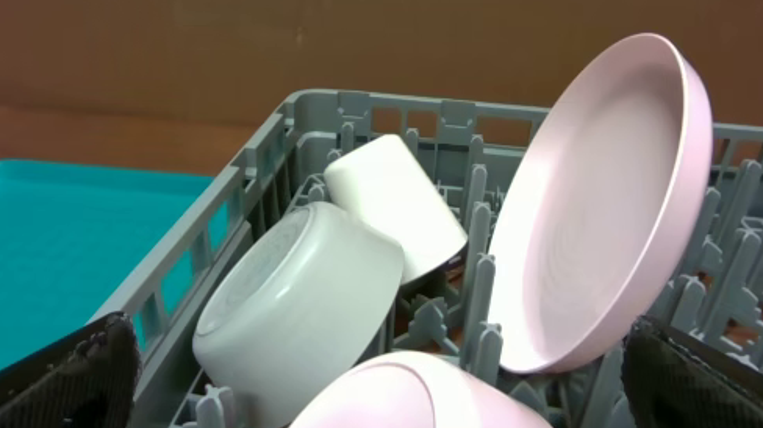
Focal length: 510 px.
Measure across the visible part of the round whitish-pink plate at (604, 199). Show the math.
Real size ≈ 16.4 cm
Edge pixels: (528, 372), (673, 46)
Apparent size = √((673 - 528)² + (372 - 46)²) = 357 px
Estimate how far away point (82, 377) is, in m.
0.078
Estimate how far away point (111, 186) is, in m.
0.491
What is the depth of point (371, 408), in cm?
17.0
